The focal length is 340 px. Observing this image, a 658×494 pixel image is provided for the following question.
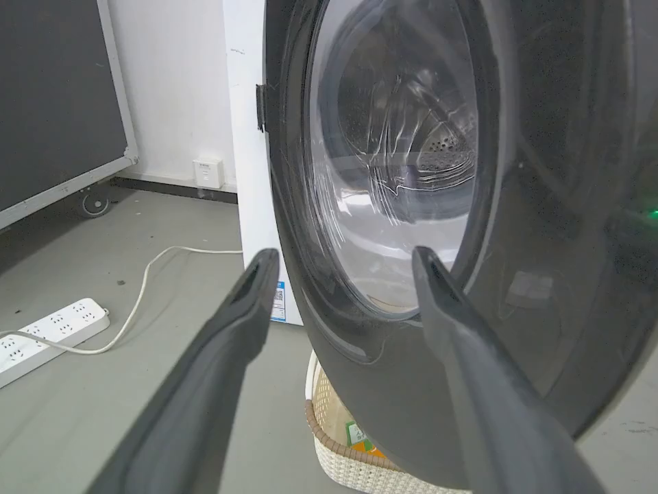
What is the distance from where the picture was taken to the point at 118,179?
1339 mm

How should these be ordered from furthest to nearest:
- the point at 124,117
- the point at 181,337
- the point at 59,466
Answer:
the point at 124,117, the point at 181,337, the point at 59,466

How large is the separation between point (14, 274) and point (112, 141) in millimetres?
474

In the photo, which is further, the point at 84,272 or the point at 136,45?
the point at 136,45

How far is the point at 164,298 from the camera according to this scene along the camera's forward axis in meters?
0.837

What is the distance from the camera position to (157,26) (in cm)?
99.4

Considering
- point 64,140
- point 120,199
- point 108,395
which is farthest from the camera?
point 120,199

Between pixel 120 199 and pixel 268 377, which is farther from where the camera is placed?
pixel 120 199

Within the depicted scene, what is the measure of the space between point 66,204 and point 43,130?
33.7cm

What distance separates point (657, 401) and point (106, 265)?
1.346m

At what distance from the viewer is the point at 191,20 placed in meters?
0.963

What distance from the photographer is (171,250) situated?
101.1 cm

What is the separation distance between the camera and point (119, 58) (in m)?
1.074

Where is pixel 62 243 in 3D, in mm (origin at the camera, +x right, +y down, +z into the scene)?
(-806, -12, 1036)

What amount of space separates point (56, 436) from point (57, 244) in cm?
67.9

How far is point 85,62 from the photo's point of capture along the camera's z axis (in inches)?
37.53

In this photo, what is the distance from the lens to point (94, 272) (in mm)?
917

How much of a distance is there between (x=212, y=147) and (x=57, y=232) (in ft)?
1.805

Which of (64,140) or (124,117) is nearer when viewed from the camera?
(64,140)

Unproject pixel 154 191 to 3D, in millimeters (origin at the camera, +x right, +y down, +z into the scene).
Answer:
(-686, -220, 1339)

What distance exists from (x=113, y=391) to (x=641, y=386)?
1.048 m

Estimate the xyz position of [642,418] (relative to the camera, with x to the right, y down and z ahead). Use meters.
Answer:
(0.603, 0.332, 0.584)

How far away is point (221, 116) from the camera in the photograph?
43.46 inches
